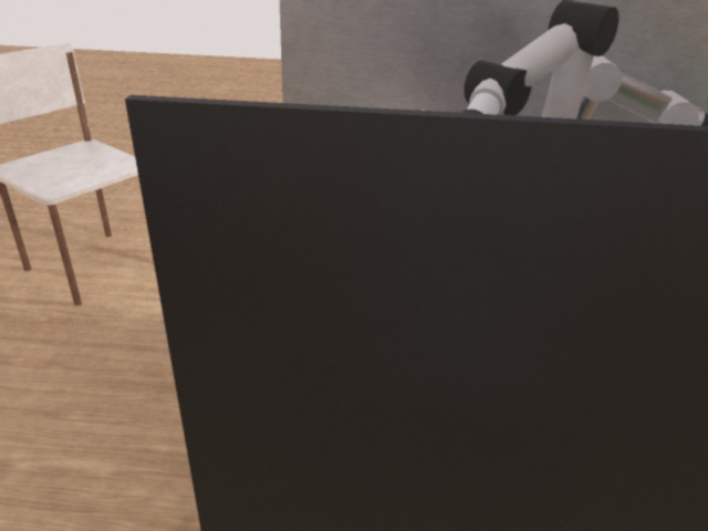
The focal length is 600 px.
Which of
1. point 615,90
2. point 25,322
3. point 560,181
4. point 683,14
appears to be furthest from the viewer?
point 25,322

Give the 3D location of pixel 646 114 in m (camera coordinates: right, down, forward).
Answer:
(0.754, -0.389, 1.545)

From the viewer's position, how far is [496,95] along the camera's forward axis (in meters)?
1.233

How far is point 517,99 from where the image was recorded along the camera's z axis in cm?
127.2

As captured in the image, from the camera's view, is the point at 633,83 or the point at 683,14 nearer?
the point at 633,83

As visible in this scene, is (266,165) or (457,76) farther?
(457,76)

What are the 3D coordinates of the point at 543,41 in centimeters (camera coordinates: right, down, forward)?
(39.6, -46.7, 125.0)

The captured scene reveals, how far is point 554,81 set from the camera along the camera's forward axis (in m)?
1.307

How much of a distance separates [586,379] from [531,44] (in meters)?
0.718

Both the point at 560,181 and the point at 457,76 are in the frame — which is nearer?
the point at 560,181

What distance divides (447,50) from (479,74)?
0.470m

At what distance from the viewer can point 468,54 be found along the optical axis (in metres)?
1.701

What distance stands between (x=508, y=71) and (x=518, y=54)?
2.15 inches

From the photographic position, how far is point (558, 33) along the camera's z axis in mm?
1243

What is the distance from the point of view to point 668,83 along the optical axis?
5.564ft

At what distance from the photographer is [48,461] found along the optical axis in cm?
169.1

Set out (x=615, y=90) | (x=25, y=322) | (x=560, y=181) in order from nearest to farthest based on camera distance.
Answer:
(x=560, y=181) → (x=615, y=90) → (x=25, y=322)

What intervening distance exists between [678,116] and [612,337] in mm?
908

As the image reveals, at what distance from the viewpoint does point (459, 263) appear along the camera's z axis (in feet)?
2.819

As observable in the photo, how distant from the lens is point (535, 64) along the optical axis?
1.251 metres

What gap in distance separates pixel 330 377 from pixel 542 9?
1.211m

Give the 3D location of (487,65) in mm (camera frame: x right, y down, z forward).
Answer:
(284, -425, 1278)

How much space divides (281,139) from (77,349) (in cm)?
164.4
